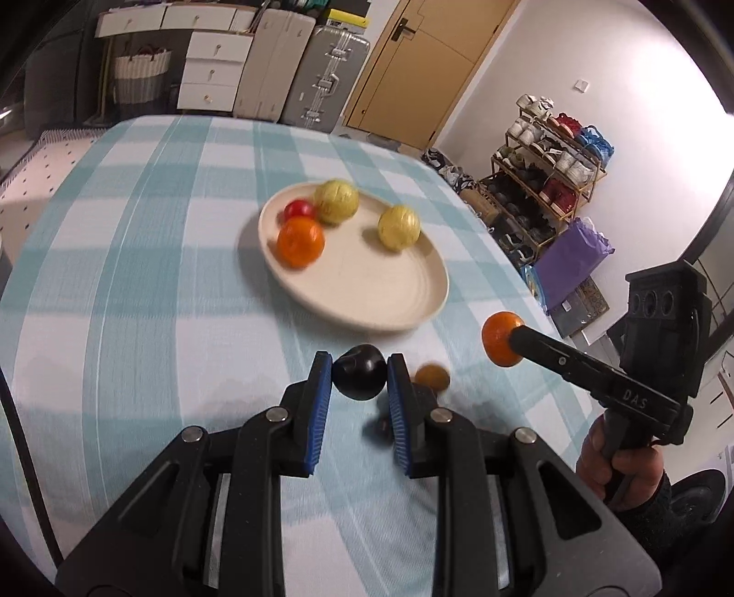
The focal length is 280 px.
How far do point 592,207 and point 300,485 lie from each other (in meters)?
2.230

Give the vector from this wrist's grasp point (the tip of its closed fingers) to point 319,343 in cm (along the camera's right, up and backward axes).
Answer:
(-3.6, -1.4, -11.4)

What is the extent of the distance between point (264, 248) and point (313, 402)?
0.189 metres

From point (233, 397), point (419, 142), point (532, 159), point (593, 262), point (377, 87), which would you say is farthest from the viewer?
point (419, 142)

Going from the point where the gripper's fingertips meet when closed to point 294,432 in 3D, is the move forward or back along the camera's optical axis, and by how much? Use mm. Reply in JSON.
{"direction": "back", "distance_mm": 56}

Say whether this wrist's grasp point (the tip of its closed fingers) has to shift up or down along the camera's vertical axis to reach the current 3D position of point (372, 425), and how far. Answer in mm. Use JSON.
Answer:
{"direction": "down", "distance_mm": 78}

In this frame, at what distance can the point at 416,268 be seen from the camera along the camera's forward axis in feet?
1.202

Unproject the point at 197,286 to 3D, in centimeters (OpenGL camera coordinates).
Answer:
(-14.7, 0.2, -22.4)

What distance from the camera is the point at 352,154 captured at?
55.0 centimetres

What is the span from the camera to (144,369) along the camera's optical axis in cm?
15.9

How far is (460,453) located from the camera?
61 mm

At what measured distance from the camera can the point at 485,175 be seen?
224.3 centimetres

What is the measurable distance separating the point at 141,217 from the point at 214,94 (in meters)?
1.696

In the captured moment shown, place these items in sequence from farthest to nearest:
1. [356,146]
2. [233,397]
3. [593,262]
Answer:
1. [593,262]
2. [356,146]
3. [233,397]

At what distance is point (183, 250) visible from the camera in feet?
0.788

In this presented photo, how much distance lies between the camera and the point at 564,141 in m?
1.384

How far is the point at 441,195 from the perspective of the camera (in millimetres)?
612

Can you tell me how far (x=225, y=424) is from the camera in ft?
0.545

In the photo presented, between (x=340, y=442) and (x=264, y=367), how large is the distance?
8.4 centimetres

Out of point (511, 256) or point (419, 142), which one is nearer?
point (511, 256)

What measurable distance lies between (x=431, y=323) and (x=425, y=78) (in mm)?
2710

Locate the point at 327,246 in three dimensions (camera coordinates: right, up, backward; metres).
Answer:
(-0.038, 0.048, -0.321)

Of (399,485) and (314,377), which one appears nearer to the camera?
(314,377)

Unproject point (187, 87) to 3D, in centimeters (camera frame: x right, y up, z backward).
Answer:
(-108.4, 126.1, -117.5)

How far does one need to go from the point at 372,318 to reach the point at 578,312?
75.60 inches

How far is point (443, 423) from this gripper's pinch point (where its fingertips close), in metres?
0.062

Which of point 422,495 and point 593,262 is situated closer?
point 422,495
